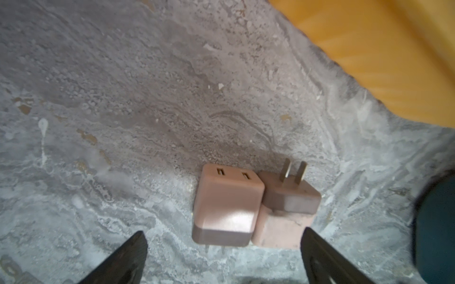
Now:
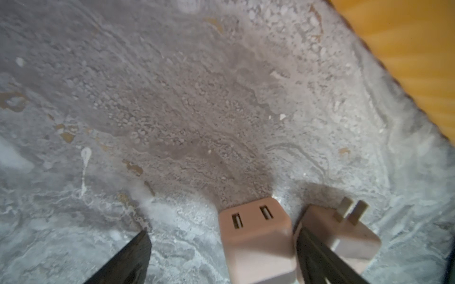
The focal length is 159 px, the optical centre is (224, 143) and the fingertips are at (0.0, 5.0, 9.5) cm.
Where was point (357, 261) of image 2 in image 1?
[301, 216]
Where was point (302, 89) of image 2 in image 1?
[235, 59]
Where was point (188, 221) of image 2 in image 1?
[146, 189]
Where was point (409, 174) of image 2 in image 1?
[354, 140]
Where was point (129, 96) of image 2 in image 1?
[77, 70]
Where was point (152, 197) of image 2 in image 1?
[108, 166]
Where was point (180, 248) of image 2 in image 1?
[141, 216]
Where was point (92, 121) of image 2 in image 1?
[46, 94]
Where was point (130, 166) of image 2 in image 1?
[85, 136]
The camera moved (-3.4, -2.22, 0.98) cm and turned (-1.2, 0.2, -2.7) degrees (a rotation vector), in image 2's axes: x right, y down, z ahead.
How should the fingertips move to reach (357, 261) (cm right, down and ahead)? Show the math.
Same point in image 1: (301, 216)
Lens distortion: small
Without the rotation = (301, 216) rotated by (1.2, -0.2, 2.7) degrees = (296, 215)
Shift in x = 296 - 357 = -61 px
Pixels from centre = 296 - 224 = 72 px
Depth = (focal length · move right - pixels from centre · move ahead) / shift = (159 · (-3.4) - 72 · 0.98) / (-61) = (-540.6 - 70.56) / (-61) = -611.16 / (-61) = 10.0 cm
Right of the camera ≈ 8.5 cm
Down from the camera ≈ 6.9 cm
From the fingertips = (right, down, depth) - fingertips = (8.5, 6.9, 10.0) - (0.0, 5.0, 9.5) = (8.5, 1.9, 0.5) cm
Between the fingers? no
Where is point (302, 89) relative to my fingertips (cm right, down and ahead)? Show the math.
Same point in image 1: (235, 59)
Lens distortion: small
Without the rotation = (235, 59) rotated by (1.2, -0.2, 2.7) degrees = (239, 55)
Shift in x = 239 - 302 = -63 px
Pixels from centre = 239 - 224 = 15 px
Depth = (focal length · move right - pixels from centre · move ahead) / shift = (159 · (-3.4) - 15 · 0.98) / (-63) = (-540.6 - 14.7) / (-63) = -555.3 / (-63) = 8.8 cm
Right of the camera ≈ 4.4 cm
Down from the camera ≈ -2.8 cm
From the fingertips = (right, down, depth) - fingertips = (4.4, -2.8, 8.8) - (0.0, 5.0, 9.5) = (4.4, -7.8, -0.7) cm
Between the fingers? no
